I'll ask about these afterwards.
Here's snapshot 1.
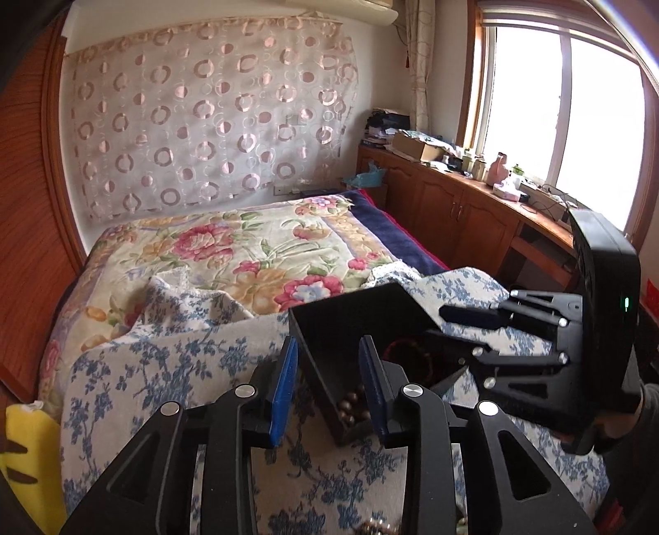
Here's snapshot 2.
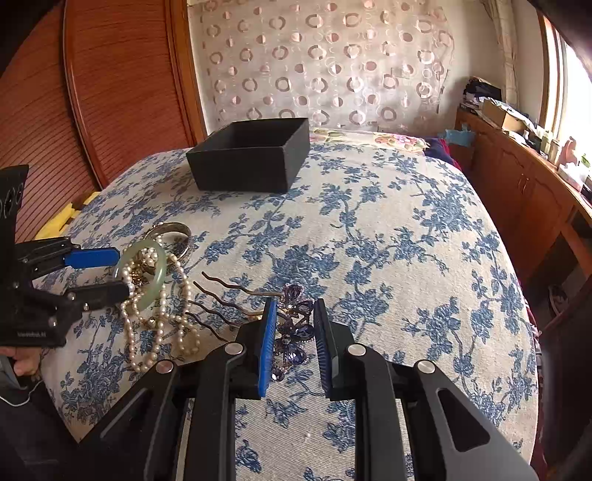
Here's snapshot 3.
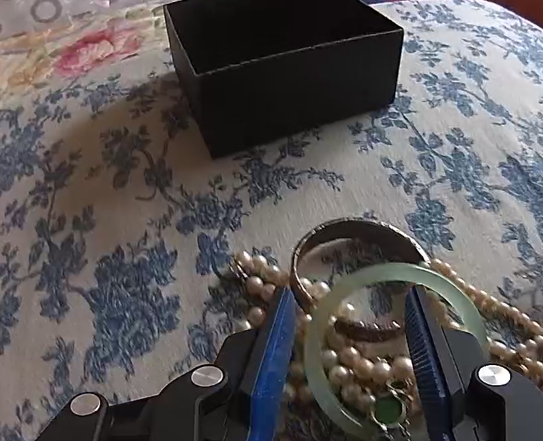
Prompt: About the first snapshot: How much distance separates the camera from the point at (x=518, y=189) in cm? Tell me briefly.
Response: Close to 118 cm.

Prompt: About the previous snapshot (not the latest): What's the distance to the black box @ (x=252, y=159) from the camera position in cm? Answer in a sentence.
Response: It's about 23 cm away.

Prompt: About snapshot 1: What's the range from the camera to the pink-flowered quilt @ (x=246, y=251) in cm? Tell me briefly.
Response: Roughly 92 cm from the viewpoint.

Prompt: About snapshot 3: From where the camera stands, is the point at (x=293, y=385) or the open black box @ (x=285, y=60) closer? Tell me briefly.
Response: The point at (x=293, y=385).

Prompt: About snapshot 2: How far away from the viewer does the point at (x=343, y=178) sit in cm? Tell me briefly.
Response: About 27 cm.

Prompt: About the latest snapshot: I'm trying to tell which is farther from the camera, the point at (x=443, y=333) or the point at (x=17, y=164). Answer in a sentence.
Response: That would be the point at (x=17, y=164).

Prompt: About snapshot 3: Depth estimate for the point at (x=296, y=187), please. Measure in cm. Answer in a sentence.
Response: The point at (x=296, y=187) sits about 22 cm away.

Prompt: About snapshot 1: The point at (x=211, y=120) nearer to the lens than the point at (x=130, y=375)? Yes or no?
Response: No

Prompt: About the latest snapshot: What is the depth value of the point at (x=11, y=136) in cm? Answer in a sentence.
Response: I'd say 28 cm.

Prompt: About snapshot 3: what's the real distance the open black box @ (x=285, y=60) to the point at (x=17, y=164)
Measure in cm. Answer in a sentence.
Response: They're about 20 cm apart.

